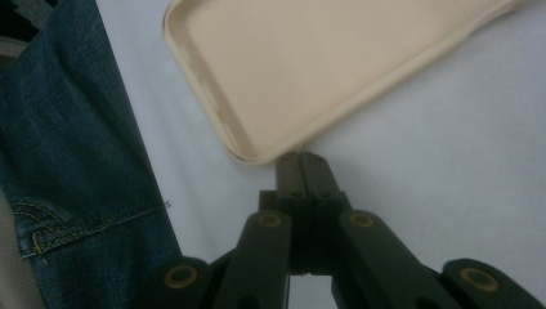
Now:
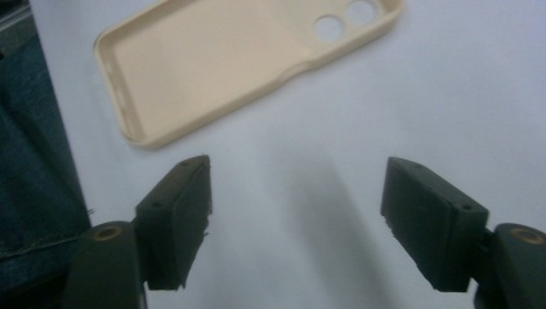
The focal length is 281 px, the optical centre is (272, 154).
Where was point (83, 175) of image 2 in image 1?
[154, 159]
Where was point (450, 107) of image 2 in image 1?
out of view
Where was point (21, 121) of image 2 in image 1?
[82, 83]
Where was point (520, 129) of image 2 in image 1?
out of view
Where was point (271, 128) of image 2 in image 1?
[408, 106]
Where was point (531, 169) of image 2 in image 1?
out of view
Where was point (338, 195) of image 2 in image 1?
[515, 214]
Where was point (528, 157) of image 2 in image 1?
out of view
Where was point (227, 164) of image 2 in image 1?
[340, 156]
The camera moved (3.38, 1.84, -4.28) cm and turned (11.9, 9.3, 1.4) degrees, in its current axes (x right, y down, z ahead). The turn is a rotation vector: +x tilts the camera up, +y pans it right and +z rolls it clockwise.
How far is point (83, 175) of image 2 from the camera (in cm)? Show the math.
Same point in image 1: (154, 159)
Lens distortion: small
Corrected for the turn = (154, 159) rotated by (-11.9, -9.3, -1.4) degrees = (92, 226)
Disparity in y = 226 - 175 = 51 px
Pixels from centre = 226 - 154 = 72 px
Depth = (focal length * move down - pixels from centre * move ahead) / disparity = (281 * 1.84 - 72 * (-4.28)) / 51 = (517.04 - (-308.16)) / 51 = 825.2 / 51 = 16.2 cm
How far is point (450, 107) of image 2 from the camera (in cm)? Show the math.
Same point in image 1: out of view, so can't triangulate
Estimated depth ~ 14.5 cm
